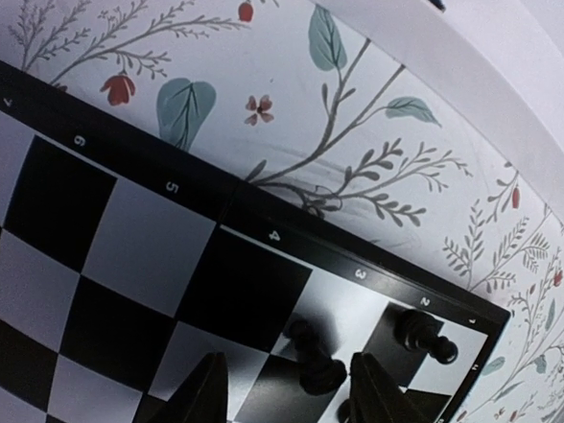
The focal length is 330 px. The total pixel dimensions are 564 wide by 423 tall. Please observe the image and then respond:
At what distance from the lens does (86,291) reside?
86mm

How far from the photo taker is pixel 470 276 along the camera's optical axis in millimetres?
136

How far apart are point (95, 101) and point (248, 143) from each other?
56 millimetres

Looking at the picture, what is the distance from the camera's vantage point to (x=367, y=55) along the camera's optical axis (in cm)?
11.3

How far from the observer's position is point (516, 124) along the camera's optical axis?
0.345 feet

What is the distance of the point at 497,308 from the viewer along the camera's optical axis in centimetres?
12.4

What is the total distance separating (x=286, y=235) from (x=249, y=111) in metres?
0.04

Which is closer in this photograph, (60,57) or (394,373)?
(60,57)

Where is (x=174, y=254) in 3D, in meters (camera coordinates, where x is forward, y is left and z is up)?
(0.091, 0.031, -0.013)

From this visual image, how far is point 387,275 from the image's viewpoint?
106 mm

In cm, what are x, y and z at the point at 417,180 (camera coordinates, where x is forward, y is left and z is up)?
(12.3, -5.4, 1.2)

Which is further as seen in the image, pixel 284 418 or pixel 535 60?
pixel 535 60

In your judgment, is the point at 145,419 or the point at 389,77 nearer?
the point at 145,419

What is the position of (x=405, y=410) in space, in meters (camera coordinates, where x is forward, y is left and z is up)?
(0.061, -0.028, -0.045)

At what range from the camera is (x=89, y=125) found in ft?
0.27

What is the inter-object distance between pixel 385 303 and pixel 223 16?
0.12 m

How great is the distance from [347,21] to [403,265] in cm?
9.3

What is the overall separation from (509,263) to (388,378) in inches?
4.50

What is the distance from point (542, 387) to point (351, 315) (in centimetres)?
21.5

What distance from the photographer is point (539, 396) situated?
0.565 ft

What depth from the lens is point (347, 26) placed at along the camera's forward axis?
111mm
